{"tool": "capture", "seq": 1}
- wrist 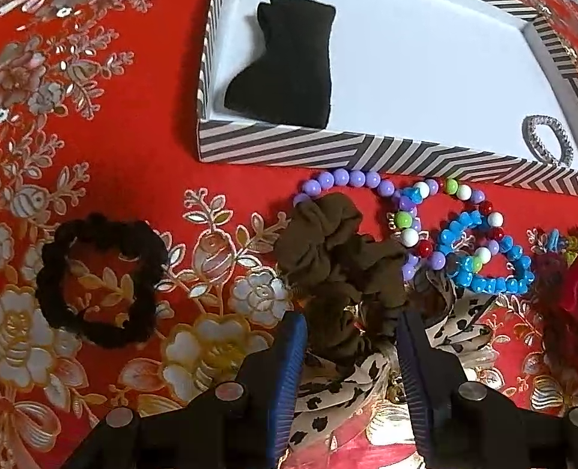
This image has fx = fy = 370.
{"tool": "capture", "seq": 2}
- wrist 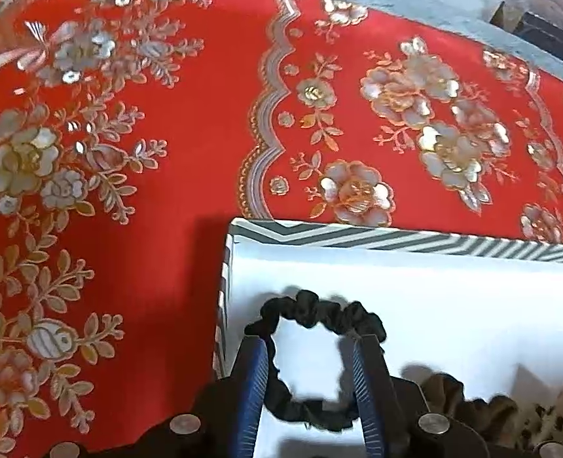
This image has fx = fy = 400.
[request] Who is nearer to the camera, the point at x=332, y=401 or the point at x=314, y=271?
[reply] point at x=332, y=401
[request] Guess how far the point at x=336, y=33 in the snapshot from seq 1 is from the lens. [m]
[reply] 0.241
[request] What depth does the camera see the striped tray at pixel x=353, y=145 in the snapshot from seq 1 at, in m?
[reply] 0.174
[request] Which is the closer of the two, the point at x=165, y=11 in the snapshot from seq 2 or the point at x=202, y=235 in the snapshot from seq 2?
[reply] point at x=202, y=235 in the snapshot from seq 2
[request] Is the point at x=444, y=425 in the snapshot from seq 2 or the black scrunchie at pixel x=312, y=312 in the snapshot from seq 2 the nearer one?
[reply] point at x=444, y=425 in the snapshot from seq 2
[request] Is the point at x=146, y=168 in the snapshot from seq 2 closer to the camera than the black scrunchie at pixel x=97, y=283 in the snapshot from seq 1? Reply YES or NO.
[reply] NO
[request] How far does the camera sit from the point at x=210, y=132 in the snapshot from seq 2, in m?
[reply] 0.234
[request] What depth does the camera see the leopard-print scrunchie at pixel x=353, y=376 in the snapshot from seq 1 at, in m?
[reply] 0.140
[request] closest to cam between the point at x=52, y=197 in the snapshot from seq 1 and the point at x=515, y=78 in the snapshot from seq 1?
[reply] point at x=52, y=197 in the snapshot from seq 1
